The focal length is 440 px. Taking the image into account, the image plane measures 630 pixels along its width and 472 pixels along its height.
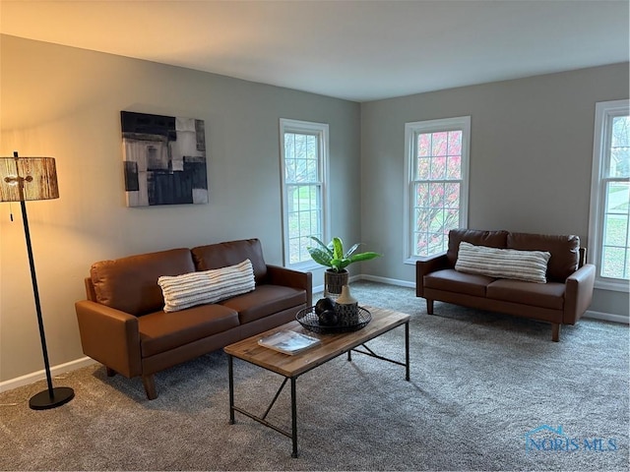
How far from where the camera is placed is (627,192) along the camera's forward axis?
13.4 feet

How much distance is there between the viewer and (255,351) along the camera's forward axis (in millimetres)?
2439

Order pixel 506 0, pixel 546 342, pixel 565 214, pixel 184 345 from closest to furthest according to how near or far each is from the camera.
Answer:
pixel 506 0 → pixel 184 345 → pixel 546 342 → pixel 565 214

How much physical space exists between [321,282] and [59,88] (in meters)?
3.43

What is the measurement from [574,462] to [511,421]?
0.39 meters

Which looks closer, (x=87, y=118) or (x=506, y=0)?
(x=506, y=0)

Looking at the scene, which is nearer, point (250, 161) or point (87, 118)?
point (87, 118)

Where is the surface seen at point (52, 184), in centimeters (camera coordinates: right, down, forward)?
(-169, -33, 282)

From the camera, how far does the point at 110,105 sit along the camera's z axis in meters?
3.47

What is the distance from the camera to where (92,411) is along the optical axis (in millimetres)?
2746

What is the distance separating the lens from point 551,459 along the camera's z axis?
86.4 inches

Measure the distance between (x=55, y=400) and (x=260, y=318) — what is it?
4.84 ft

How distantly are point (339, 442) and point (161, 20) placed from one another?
2.73 metres

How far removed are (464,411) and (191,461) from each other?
159cm

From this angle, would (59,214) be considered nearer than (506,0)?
No

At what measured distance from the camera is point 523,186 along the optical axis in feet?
15.2

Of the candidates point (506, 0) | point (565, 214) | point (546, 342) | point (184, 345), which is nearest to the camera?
point (506, 0)

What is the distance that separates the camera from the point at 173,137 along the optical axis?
3.84 metres

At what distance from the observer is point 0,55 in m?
2.91

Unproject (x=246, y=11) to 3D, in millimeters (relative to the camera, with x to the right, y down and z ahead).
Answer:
(-410, -1349, 2623)

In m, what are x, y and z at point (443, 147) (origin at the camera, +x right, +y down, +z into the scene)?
(1.54, -1.06, 5.25)

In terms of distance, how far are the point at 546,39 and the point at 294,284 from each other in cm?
282

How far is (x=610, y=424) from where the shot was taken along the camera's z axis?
248 centimetres
